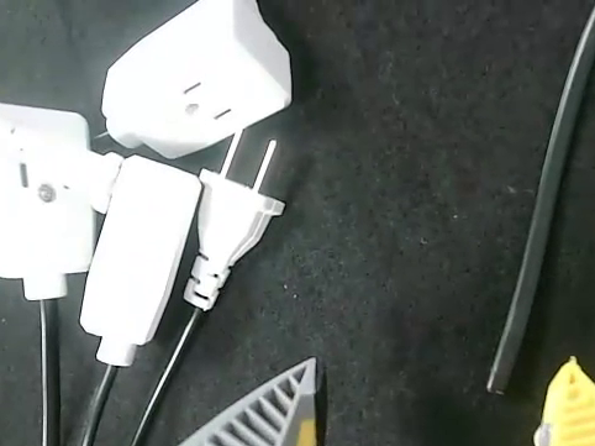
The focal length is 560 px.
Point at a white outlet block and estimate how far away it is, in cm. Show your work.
Location: (196, 77)
Edge pixels: (106, 123), (275, 37)
Size in the image = √((275 - 106)² + (123 - 37)²) = 190 px
Actual size ≈ 5.7 cm
Distance from the camera = focal length · actual size / size in the image = 560 · 5.7 / 190 = 16.8 cm
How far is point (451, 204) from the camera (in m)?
0.15
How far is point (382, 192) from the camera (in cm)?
15.7
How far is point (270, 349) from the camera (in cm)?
16.5
